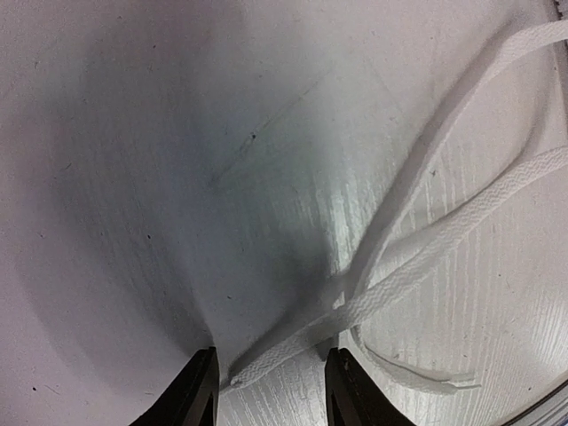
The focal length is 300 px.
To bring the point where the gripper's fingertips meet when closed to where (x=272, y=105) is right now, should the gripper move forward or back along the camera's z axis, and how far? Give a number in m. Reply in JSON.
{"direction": "back", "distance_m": 0.018}

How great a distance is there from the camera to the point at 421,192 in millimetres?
84

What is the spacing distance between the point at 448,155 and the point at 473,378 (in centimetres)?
11.3

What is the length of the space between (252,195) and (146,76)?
0.04 m

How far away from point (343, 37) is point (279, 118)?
29mm

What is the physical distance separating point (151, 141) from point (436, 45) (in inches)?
3.42

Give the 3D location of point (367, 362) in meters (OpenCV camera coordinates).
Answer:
(0.034, 0.058, 0.099)

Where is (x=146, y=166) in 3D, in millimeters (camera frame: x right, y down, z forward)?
(-35, -11, 77)

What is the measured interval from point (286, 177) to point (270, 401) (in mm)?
87

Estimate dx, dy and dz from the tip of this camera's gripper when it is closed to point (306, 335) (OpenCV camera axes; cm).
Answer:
(1.0, -0.9, 0.0)

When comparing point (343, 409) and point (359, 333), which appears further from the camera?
point (359, 333)

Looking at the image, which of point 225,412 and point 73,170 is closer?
point 73,170

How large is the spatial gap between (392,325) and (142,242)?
0.286 feet

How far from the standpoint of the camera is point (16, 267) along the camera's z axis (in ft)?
0.27

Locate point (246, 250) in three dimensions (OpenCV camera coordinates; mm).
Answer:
(-9, 12, 85)

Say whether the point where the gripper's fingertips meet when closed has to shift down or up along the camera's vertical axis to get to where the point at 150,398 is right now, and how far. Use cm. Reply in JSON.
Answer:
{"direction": "down", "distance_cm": 2.6}

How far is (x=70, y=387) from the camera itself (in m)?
0.10

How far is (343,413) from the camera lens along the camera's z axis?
7.3 centimetres

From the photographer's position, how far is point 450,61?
2.91 inches

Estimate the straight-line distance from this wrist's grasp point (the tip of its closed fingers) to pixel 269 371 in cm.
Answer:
0.8

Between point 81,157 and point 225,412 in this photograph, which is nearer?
point 81,157

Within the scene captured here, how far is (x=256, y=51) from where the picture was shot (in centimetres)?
7.1

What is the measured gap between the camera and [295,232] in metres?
0.08

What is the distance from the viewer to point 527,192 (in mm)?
87

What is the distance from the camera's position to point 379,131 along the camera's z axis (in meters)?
0.08
